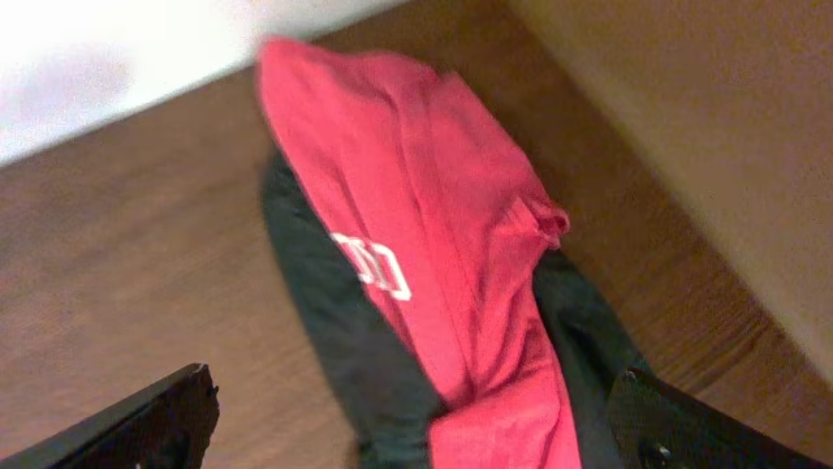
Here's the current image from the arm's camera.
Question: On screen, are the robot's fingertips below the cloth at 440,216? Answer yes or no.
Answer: yes

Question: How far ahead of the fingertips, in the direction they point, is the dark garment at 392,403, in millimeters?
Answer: 131 millimeters

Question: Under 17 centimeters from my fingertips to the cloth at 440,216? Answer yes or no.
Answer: no

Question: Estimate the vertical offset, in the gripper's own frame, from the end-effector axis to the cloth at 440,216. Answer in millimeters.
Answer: down: 44 millimeters

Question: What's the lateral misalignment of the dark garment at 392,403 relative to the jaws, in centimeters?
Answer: left: 1.4 centimeters

